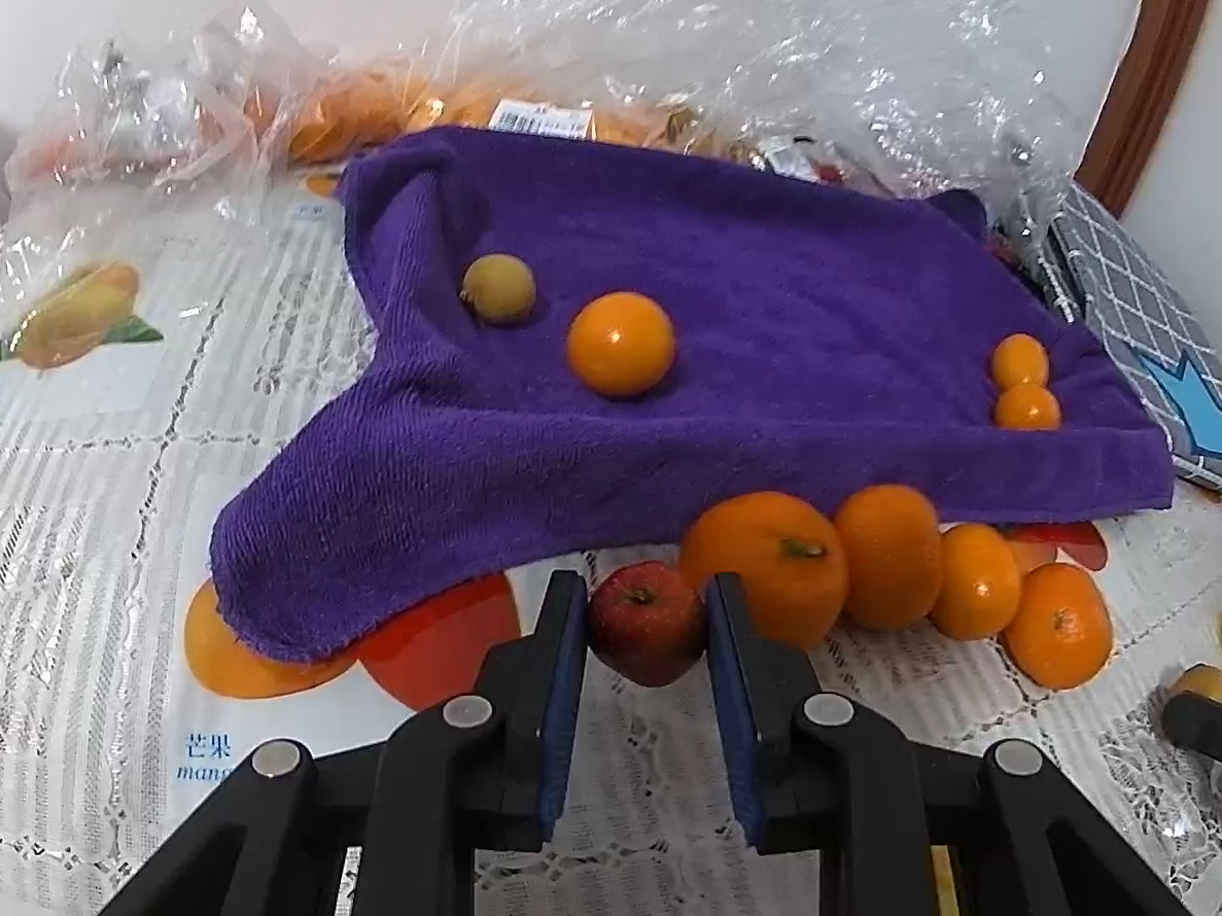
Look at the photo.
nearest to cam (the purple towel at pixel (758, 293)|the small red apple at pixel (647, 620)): the small red apple
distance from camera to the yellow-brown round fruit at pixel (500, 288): 8.2 inches
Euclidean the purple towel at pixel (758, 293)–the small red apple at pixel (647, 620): 8.1 inches
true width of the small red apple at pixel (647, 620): 0.9 inches
